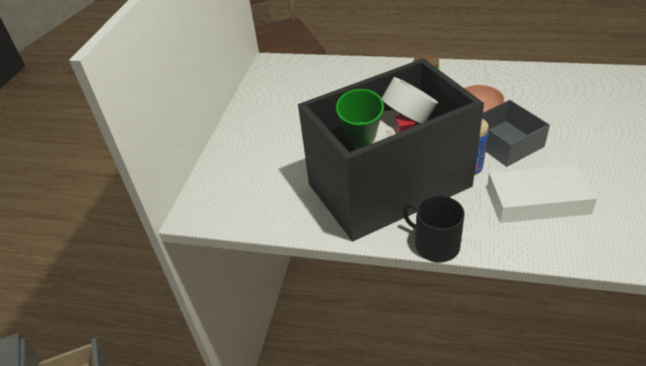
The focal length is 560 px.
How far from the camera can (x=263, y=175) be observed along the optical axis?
4.248 ft

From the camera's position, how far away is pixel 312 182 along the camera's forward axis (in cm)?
122.6

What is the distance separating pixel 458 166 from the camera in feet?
3.748

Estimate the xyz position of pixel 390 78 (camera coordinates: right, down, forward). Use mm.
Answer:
(141, -218, 1169)

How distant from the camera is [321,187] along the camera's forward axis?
118.3 centimetres

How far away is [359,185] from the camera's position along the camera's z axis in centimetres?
103.3

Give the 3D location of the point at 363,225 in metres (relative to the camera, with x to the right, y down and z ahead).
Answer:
(0.081, 0.084, 1.110)

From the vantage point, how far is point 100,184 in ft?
8.977

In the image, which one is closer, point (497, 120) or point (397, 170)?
point (397, 170)

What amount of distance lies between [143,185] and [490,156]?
0.760 metres

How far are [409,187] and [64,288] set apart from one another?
175.1cm

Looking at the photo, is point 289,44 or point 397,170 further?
point 289,44

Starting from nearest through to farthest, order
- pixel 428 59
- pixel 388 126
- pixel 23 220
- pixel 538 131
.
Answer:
pixel 388 126
pixel 538 131
pixel 428 59
pixel 23 220

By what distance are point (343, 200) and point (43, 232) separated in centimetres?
196.0

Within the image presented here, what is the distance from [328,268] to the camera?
2244 millimetres

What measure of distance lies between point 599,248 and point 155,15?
3.189ft

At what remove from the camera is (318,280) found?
2202 millimetres
